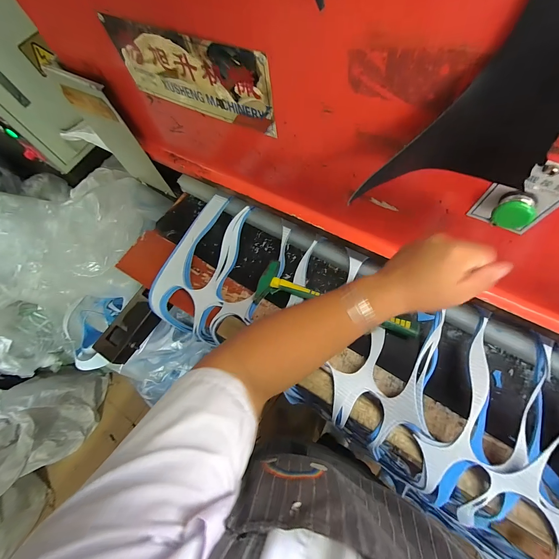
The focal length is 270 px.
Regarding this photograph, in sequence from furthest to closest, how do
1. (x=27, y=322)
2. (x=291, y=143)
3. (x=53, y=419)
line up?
(x=53, y=419) > (x=27, y=322) > (x=291, y=143)

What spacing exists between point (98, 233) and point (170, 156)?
27.8 centimetres

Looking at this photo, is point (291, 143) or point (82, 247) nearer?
point (291, 143)

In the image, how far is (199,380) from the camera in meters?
0.257

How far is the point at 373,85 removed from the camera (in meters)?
0.256

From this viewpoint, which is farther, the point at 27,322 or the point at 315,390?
the point at 27,322

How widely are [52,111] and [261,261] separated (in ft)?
3.077

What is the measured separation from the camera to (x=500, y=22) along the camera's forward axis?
0.181 meters

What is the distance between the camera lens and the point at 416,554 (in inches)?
8.47

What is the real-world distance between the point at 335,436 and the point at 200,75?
1239mm

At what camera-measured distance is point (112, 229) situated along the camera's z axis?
671mm

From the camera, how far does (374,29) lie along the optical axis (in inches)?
8.53

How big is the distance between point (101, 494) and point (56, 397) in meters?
1.327

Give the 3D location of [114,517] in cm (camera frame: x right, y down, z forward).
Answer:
(-9.7, 14.0, 15.6)

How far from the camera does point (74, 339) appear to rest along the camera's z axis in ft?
2.275

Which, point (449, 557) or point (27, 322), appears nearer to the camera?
point (449, 557)

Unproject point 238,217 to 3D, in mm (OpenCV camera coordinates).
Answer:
(-85, -131, 560)

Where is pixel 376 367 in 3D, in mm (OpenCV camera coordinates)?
(168, 152, 458)

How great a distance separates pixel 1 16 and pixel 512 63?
1163mm

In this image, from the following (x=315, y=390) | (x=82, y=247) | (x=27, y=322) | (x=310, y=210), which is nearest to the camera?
(x=315, y=390)

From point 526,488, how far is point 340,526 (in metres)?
0.308

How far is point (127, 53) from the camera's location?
39.5 cm

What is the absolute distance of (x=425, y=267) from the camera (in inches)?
10.45
